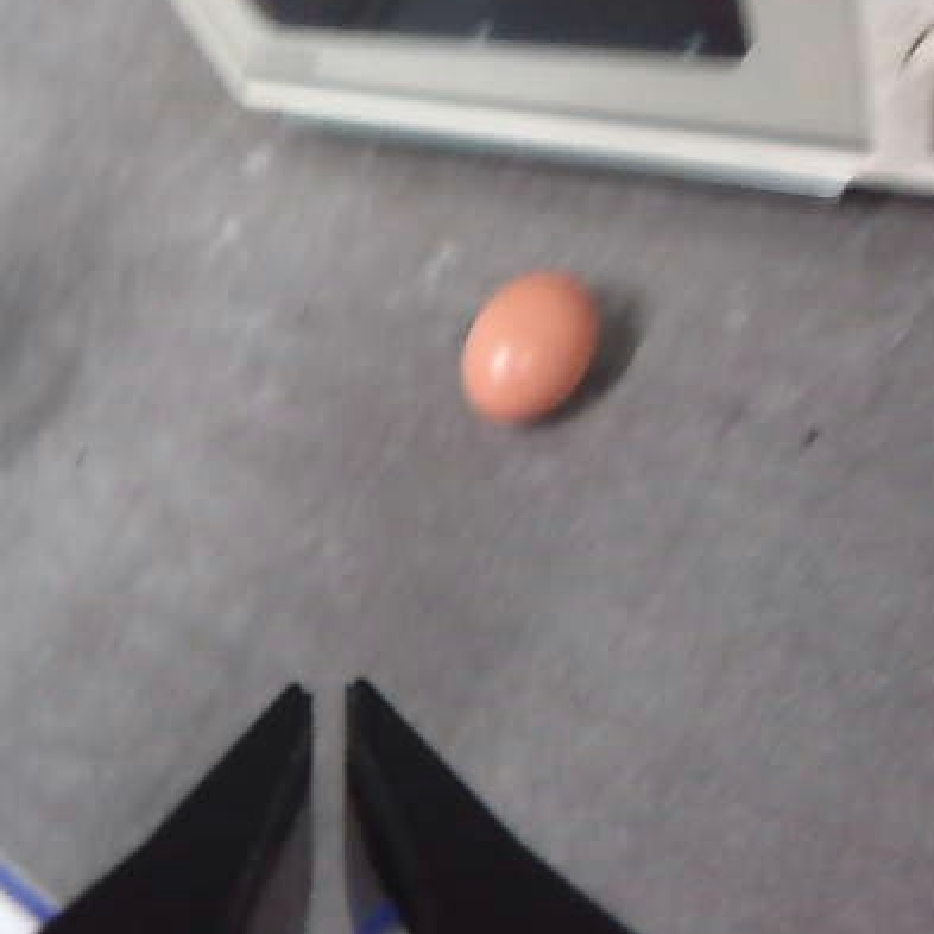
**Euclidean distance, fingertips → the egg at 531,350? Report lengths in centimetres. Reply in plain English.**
Distance is 25.9 centimetres.

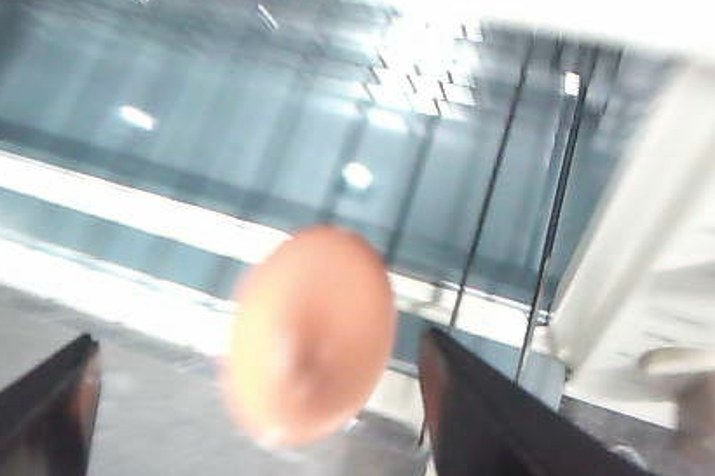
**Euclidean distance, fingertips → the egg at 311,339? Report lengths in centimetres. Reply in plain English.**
Distance is 9.4 centimetres.

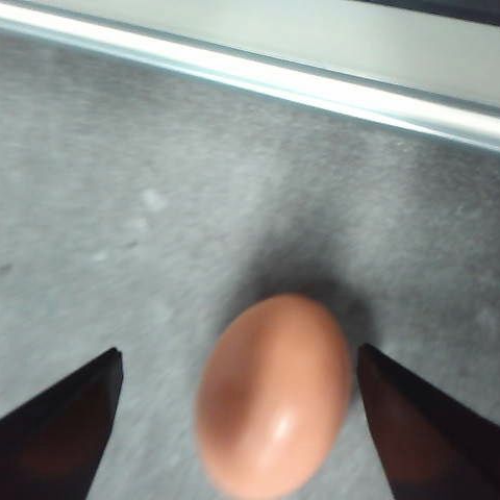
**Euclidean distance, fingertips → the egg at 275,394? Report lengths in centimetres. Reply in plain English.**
Distance is 1.2 centimetres.

